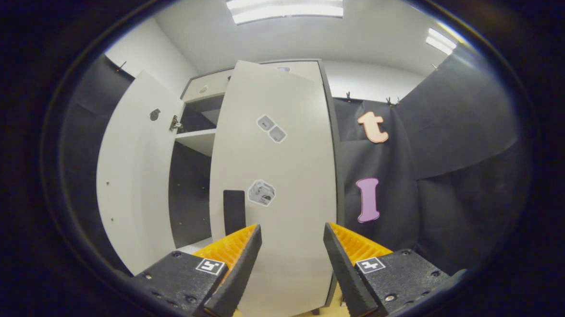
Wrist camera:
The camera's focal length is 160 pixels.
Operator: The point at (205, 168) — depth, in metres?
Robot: around 0.628 metres
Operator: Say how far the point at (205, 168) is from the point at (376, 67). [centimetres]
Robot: around 227.1 centimetres
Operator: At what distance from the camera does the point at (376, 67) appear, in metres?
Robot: around 1.401 metres
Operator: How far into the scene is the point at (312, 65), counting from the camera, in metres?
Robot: around 0.450 metres
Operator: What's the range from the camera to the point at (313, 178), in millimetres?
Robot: around 318 millimetres
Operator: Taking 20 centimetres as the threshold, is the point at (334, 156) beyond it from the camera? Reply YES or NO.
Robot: YES
